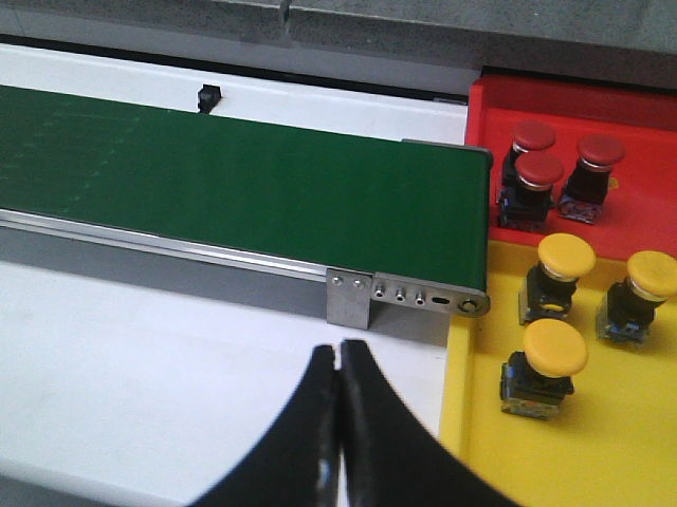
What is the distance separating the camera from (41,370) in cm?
39.0

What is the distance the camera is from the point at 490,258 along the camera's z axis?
17.44 inches

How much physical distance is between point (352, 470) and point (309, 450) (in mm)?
11

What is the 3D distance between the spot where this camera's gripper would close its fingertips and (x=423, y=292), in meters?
0.25

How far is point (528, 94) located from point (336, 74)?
0.727ft

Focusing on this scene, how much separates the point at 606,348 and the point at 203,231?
31.6 cm

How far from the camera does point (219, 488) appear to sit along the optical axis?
0.211 feet

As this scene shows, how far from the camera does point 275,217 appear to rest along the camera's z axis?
39.6 centimetres

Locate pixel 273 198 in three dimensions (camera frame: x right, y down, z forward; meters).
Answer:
(-0.049, -0.034, 0.409)

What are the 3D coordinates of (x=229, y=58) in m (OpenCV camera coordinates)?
(-0.131, -0.226, 0.649)

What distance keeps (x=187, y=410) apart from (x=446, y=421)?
17.8 centimetres

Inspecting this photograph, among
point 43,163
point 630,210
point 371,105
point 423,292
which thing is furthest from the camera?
point 371,105

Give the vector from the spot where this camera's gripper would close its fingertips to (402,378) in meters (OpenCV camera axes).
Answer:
(0.047, 0.069, 0.268)

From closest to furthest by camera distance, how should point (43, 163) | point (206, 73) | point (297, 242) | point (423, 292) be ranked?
point (423, 292) < point (297, 242) < point (43, 163) < point (206, 73)

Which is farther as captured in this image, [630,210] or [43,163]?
[630,210]

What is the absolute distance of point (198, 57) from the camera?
0.66 metres

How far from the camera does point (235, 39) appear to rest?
2.013ft

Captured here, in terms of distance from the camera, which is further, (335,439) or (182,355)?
(182,355)

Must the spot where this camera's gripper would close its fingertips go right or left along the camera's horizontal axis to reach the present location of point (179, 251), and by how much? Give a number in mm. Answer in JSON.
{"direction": "left", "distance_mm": 118}

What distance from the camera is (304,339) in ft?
1.33

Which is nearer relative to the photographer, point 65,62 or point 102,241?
point 102,241

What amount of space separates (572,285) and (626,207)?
0.18m

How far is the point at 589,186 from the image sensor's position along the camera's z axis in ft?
1.49

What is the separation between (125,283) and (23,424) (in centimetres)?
12.7

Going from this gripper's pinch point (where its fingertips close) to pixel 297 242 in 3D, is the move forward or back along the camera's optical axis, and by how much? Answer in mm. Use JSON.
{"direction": "forward", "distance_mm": 263}

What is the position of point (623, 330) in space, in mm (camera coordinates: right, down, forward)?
(210, 65, 383)

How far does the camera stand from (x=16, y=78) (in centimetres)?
64.9
